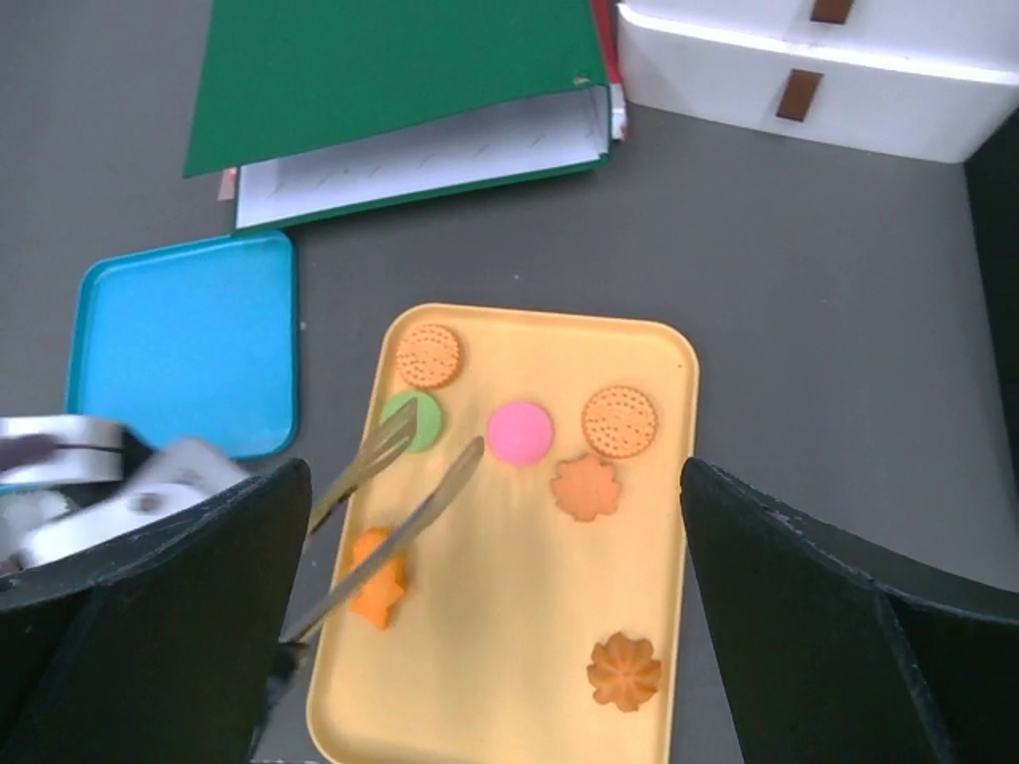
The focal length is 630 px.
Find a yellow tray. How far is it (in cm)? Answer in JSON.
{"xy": [472, 677], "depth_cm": 38.9}
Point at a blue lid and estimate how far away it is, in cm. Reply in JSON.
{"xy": [185, 327], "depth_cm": 49.4}
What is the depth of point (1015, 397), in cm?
38.0
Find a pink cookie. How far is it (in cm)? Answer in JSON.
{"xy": [518, 425], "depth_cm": 42.7}
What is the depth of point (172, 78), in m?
0.574
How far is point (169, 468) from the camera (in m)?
0.161
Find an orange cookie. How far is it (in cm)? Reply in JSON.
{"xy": [616, 420], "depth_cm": 41.4}
